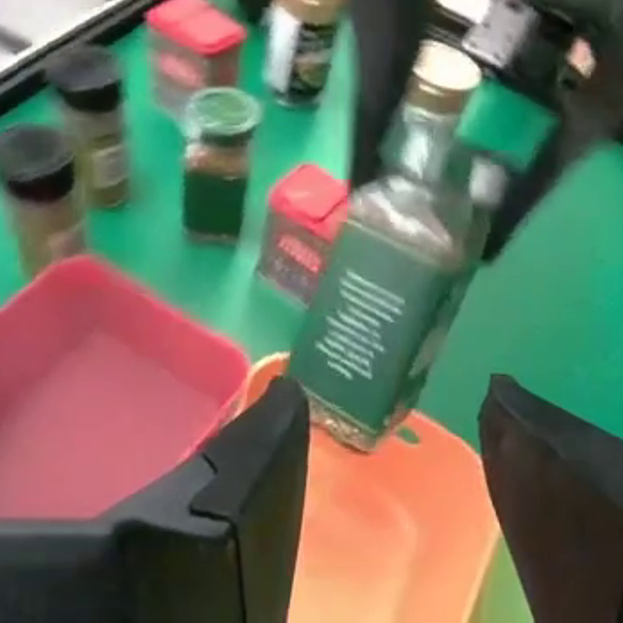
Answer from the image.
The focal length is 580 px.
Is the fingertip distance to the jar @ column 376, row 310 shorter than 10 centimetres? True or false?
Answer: True.
